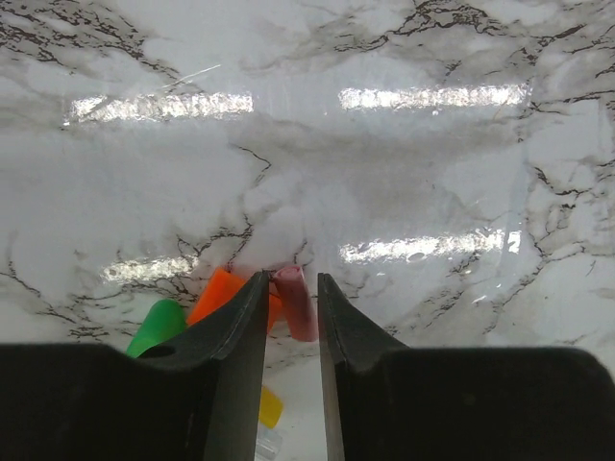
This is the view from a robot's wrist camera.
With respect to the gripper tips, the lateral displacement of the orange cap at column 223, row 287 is 3 cm to the left.
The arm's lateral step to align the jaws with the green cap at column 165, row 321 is 5 cm to the left.
